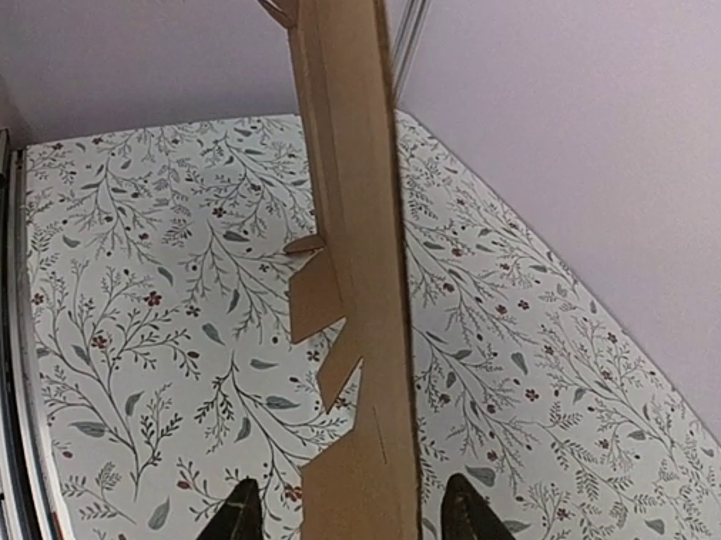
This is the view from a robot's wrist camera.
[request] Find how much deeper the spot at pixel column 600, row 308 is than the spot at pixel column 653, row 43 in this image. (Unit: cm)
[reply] 15.6 cm
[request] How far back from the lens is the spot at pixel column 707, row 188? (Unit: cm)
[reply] 49.1 cm
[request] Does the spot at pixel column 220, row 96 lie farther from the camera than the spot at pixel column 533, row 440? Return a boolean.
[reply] true
